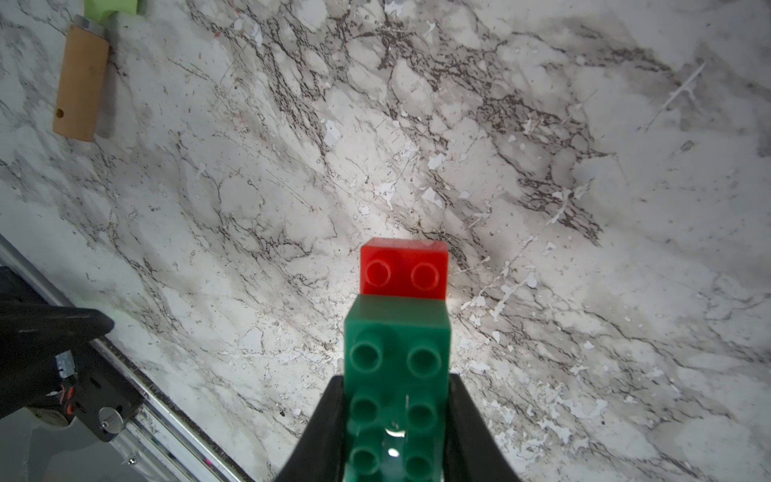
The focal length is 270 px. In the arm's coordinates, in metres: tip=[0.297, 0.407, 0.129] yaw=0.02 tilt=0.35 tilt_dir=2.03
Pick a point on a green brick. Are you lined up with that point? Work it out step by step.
Green brick: at (397, 330)
Spot straight below the gripper: (388, 393)
Gap right in the image ≈ 0.005 m
Gap up in the image ≈ 0.029 m
Image right, in the arm's axes = (cos(yaw), sin(yaw)) = (cos(0.02), sin(0.02)) = (1.000, 0.020)
Image up, in the arm's axes = (-sin(yaw), cos(yaw)) = (-0.020, 1.000)
Move = gap right × image right + gap up × image up = 0.005 × (1.000, 0.020) + 0.029 × (-0.020, 1.000) = (0.004, 0.029) m
Goal = tip + move = (0.297, 0.407) + (0.004, 0.029) = (0.301, 0.436) m
Length of the move = √(0.004² + 0.029²) = 0.029 m
Lined up (within 0.02 m)? 0.029 ≥ 0.02, so no
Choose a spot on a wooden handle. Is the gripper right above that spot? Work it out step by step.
Wooden handle: at (86, 49)
Spot straight below the gripper: (388, 393)
Gap right in the image ≈ -0.259 m
Gap up in the image ≈ 0.169 m
Image right, in the arm's axes = (cos(yaw), sin(yaw)) = (cos(0.02), sin(0.02)) = (1.000, 0.020)
Image up, in the arm's axes = (-sin(yaw), cos(yaw)) = (-0.020, 1.000)
Move = gap right × image right + gap up × image up = -0.259 × (1.000, 0.020) + 0.169 × (-0.020, 1.000) = (-0.262, 0.164) m
Goal = tip + move = (0.297, 0.407) + (-0.262, 0.164) = (0.035, 0.571) m
Length of the move = √((-0.262)² + 0.164²) = 0.309 m
Lined up (within 0.02 m)? 0.309 ≥ 0.02, so no
